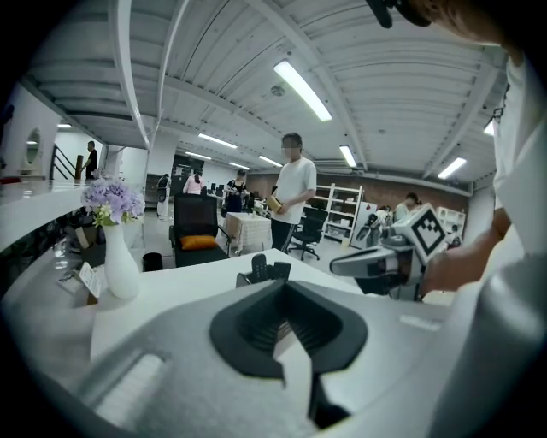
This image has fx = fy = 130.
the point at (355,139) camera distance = 89.1 in
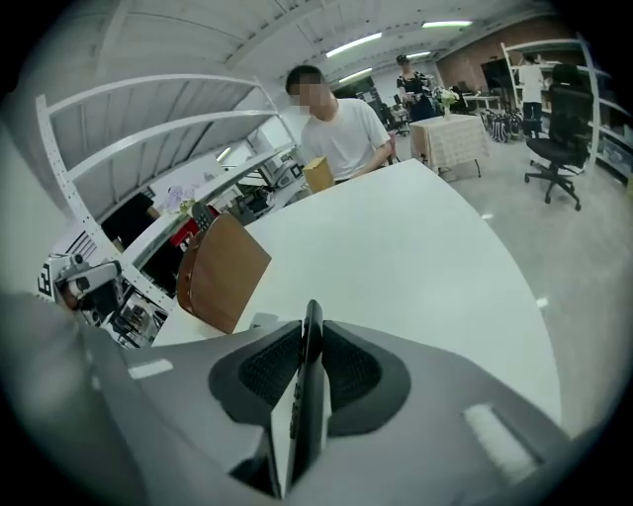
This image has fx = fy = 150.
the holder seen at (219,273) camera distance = 7.5 in
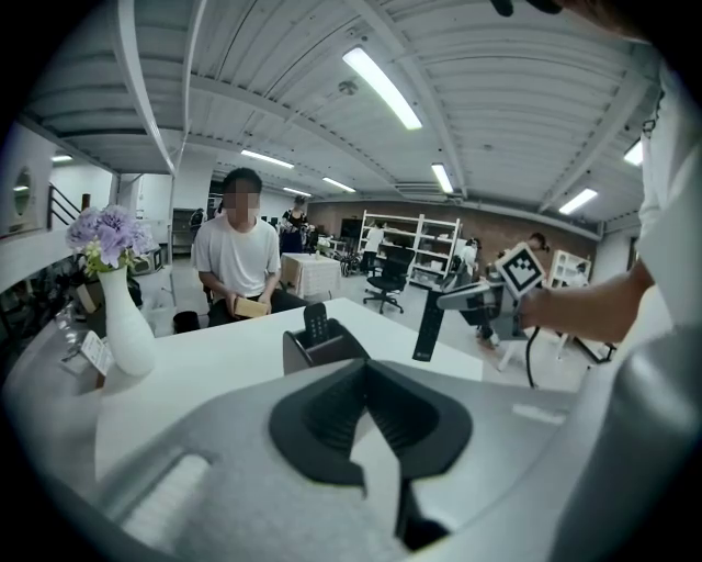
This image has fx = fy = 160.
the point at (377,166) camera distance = 137.3 in
